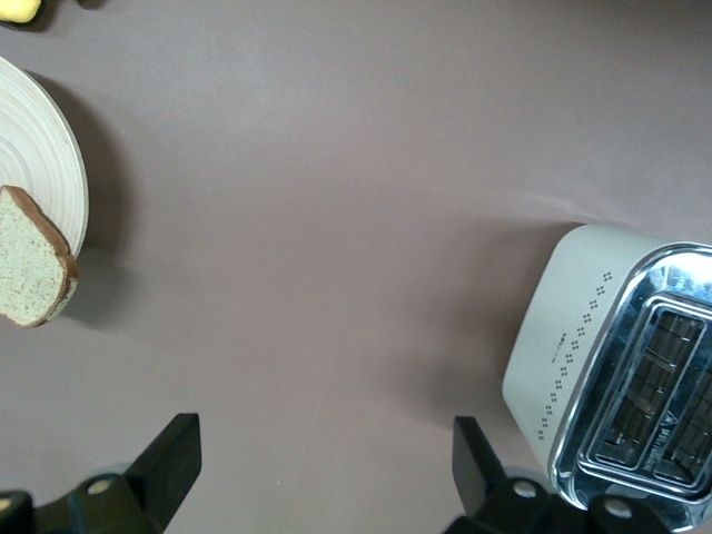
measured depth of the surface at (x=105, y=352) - 0.566 meters
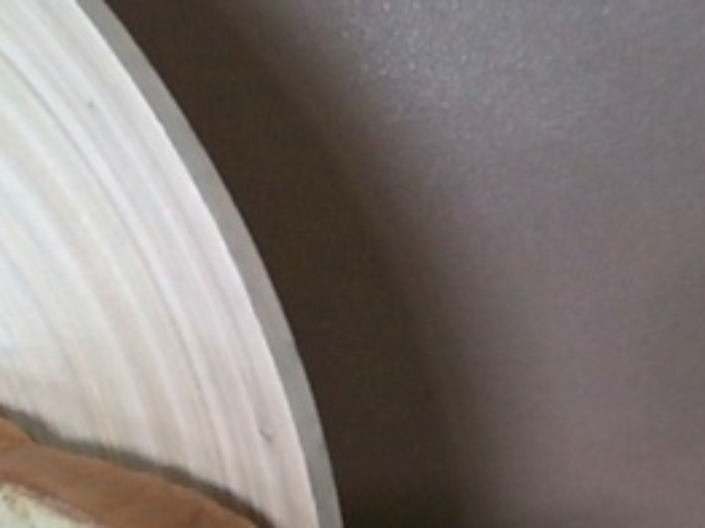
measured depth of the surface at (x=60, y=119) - 0.174 meters
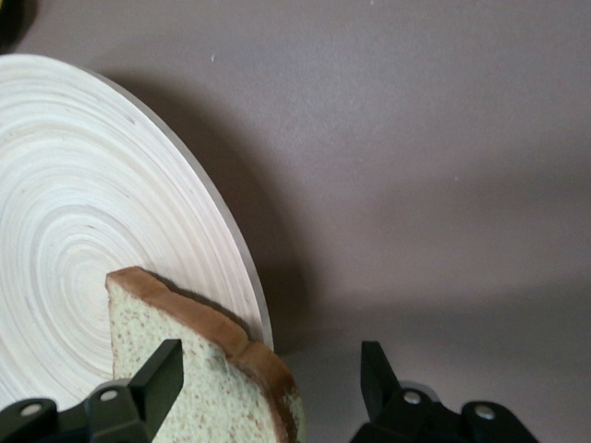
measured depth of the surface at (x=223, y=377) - 0.164 meters
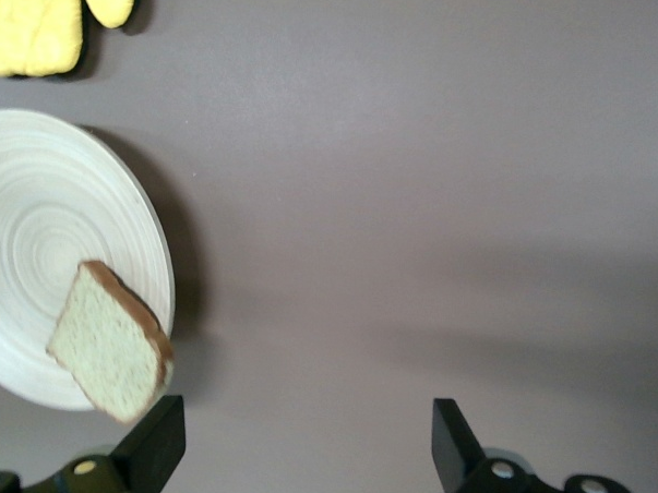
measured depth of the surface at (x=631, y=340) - 0.334 meters
